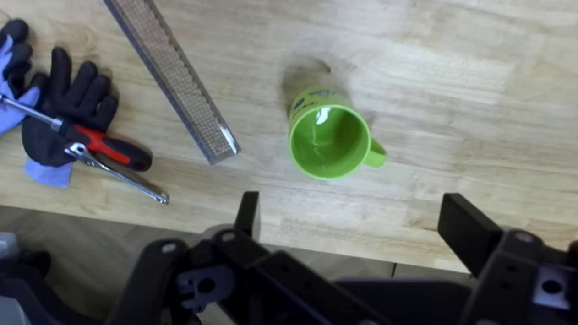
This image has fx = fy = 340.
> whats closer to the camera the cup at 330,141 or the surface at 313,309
The surface at 313,309.
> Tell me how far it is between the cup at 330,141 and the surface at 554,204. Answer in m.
0.352 meters.
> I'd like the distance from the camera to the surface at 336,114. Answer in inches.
16.6 inches.
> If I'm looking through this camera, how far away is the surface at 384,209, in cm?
49.6 centimeters.
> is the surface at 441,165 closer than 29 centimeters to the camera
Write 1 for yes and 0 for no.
0
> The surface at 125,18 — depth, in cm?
38.2 centimeters.
